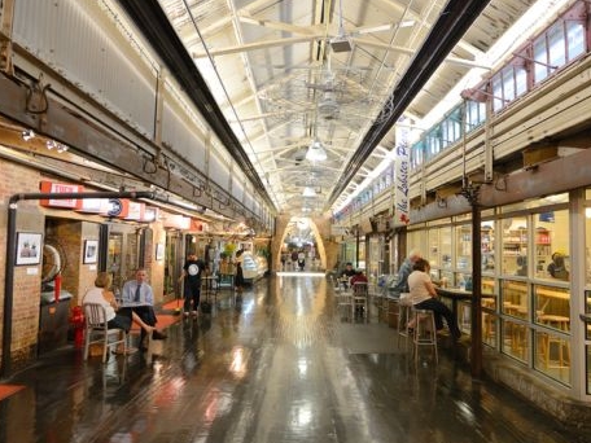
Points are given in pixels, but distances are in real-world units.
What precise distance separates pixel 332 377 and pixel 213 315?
18.4ft

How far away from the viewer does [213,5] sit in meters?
6.91

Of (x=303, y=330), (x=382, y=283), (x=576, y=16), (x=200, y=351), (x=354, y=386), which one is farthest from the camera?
(x=382, y=283)

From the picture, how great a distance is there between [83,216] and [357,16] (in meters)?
6.20

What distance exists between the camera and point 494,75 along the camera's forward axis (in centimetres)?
574

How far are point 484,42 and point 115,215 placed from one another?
22.7ft

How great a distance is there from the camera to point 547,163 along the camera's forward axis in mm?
4121

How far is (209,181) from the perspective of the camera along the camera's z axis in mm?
8985

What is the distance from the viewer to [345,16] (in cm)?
849

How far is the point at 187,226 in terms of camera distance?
39.6ft

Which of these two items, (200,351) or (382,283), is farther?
(382,283)

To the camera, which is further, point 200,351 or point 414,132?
point 414,132

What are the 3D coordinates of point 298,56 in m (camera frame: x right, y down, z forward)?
(0.09, -3.86, 10.25)

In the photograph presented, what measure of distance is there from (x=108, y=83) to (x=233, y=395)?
3.44 meters

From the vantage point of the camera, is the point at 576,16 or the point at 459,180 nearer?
the point at 576,16

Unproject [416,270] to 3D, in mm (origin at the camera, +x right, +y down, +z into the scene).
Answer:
(1999, 798, 7122)

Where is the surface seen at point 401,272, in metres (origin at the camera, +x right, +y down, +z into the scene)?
(2.14, 1.03, 8.76)

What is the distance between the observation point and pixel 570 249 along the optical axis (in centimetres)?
428

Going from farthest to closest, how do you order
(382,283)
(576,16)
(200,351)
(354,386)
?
(382,283) > (200,351) > (354,386) > (576,16)

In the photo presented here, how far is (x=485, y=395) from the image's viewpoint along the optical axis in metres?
4.79

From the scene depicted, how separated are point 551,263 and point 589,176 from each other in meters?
1.57

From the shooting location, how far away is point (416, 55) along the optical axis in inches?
202

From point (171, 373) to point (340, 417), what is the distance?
2.49m
